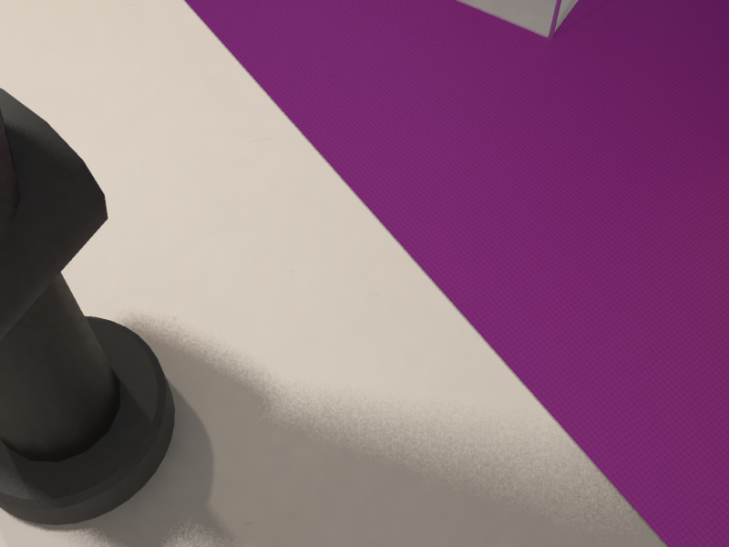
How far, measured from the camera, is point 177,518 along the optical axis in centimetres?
50.0

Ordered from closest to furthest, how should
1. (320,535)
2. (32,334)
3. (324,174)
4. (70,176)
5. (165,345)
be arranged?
(70,176) < (32,334) < (320,535) < (165,345) < (324,174)

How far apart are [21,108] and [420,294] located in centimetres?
30.0

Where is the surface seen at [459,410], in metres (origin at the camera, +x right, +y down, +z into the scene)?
(0.057, 0.083, 0.535)

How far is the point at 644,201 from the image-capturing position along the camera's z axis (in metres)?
1.806

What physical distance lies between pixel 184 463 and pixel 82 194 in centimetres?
21.2

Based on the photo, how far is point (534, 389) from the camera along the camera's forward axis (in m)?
1.581

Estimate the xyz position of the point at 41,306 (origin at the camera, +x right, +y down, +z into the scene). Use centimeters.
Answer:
(-14.0, 1.4, 38.6)

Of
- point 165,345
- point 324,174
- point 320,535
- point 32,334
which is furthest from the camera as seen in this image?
point 324,174

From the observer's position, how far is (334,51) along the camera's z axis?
80.33 inches

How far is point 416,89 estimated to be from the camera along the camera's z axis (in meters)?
1.975

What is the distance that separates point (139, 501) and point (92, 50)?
1.225 ft

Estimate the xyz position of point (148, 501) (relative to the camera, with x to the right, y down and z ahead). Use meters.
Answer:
(-0.123, 0.130, 0.505)

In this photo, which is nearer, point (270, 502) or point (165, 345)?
point (270, 502)

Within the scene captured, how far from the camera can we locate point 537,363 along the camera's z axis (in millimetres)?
1609

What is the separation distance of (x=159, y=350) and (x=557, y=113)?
1536mm

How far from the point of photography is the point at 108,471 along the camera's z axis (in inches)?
18.83

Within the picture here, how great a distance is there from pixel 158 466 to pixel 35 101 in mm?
317

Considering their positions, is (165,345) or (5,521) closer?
(5,521)

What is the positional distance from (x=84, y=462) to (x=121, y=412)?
3.3 centimetres

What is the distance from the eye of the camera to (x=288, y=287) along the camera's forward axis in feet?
1.910

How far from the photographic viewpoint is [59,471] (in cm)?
47.8
